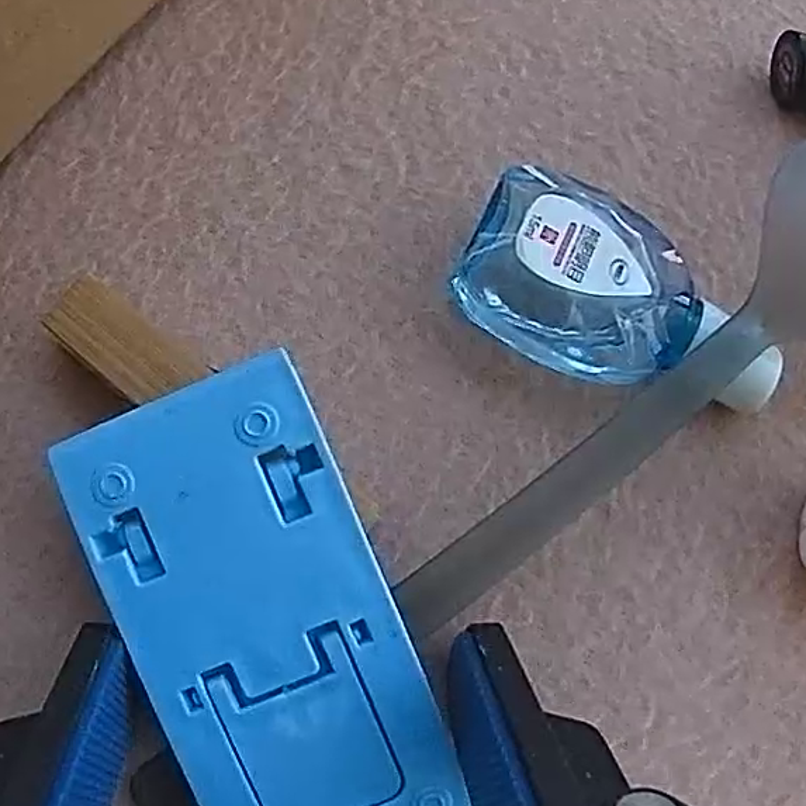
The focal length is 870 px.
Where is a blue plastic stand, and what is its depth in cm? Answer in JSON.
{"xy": [210, 508], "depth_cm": 11.7}
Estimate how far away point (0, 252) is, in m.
0.15
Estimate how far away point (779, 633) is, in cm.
12.3
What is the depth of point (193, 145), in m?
0.15
